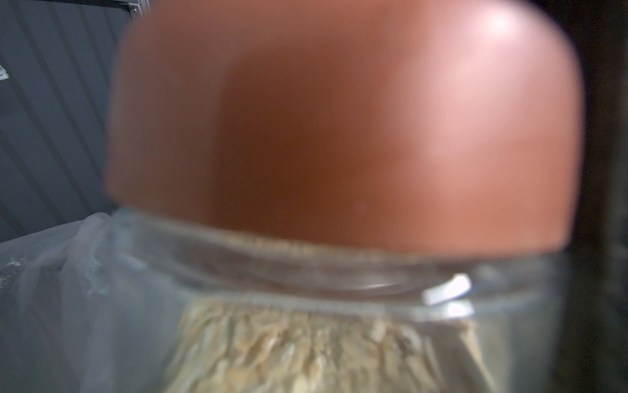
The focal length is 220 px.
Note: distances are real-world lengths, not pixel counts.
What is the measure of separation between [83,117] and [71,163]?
0.100 metres

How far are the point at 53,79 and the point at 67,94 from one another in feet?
0.102

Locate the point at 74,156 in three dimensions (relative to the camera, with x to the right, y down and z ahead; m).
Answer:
(-0.522, -0.081, 0.479)

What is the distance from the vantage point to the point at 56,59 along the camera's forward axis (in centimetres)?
42.3

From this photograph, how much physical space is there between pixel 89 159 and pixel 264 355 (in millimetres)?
680

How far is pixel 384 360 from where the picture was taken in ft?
0.331

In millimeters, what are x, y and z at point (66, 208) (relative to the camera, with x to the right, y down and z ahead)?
(-543, 26, 482)

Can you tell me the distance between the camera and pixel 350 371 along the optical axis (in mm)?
81

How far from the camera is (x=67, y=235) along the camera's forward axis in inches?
7.44

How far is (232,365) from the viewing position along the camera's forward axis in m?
0.091

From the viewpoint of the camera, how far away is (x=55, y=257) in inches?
6.91

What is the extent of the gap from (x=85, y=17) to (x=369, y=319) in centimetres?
73.4

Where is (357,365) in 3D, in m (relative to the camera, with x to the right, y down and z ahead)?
(0.016, 0.059, 0.082)

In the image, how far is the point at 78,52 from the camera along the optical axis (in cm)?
45.5

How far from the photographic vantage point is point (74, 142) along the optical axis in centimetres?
47.4

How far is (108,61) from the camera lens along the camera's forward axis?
515mm
